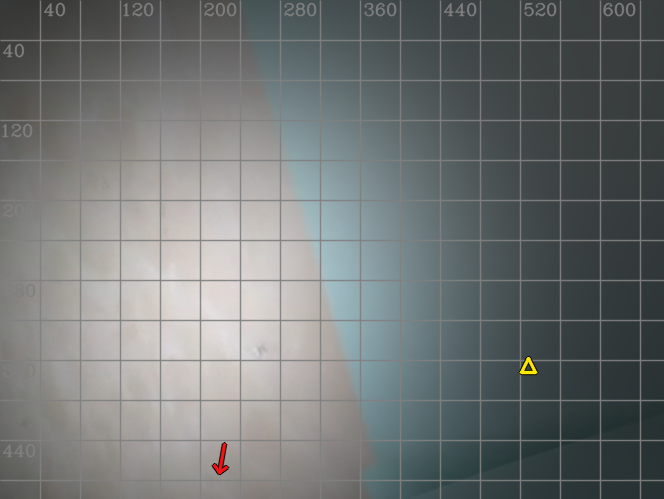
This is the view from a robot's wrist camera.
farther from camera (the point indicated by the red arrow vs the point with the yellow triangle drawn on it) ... The point indicated by the red arrow.
